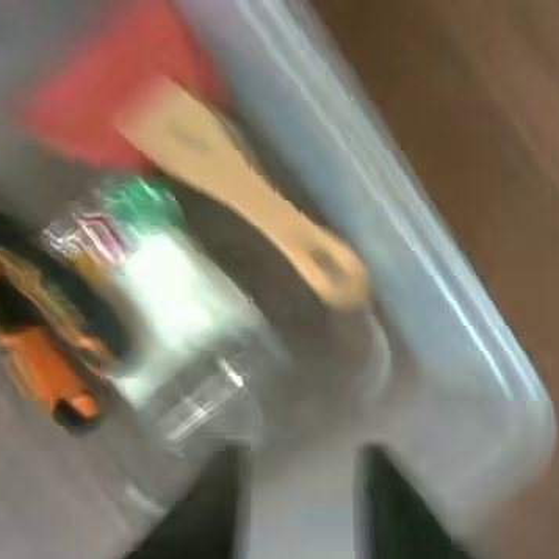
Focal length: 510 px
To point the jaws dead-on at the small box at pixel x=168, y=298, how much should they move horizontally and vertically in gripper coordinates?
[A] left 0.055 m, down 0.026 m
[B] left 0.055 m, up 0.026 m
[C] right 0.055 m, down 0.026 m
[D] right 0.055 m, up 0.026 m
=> A
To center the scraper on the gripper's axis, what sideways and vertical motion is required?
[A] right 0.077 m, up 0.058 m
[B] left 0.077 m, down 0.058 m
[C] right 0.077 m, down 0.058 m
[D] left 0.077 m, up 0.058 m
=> D
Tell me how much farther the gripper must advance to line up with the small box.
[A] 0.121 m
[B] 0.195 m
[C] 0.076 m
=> A
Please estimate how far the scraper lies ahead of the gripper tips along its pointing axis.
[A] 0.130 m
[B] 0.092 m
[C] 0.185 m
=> C
